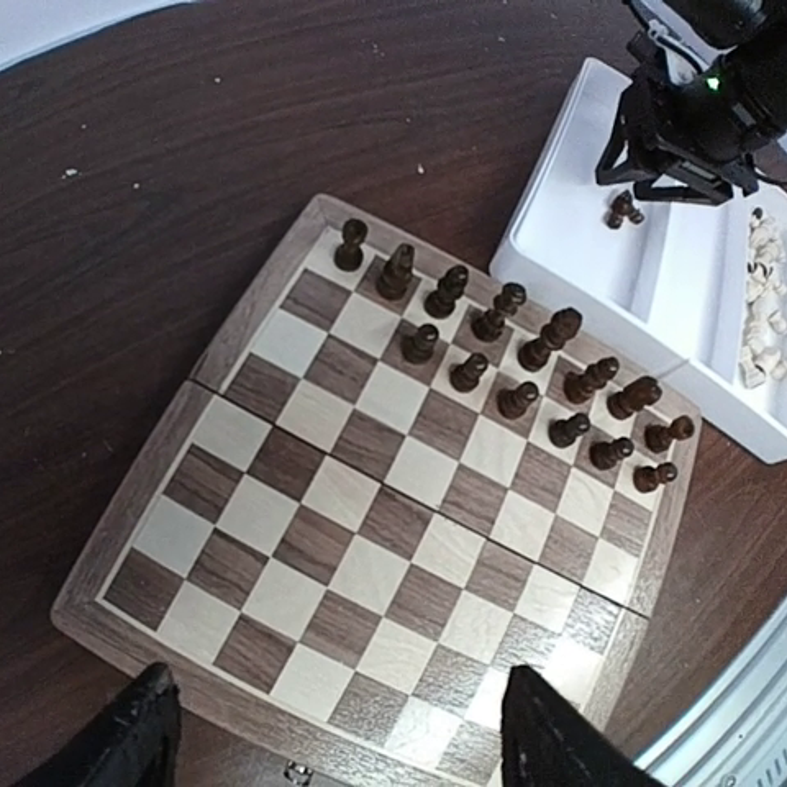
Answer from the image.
depth of the dark pawn at x=348, y=254 ... 297 mm.
depth of the white two-compartment tray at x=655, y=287 ... 336 mm.
depth of the chessboard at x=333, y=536 ... 262 mm.
hand-cam up/down offset from the tool axis to the dark pawn at x=348, y=254 ... Up by 42 mm.
the white two-compartment tray in-plane gripper correction ... Right by 217 mm; up by 26 mm.
the chessboard offset from gripper (L/R) ... Left by 4 mm.
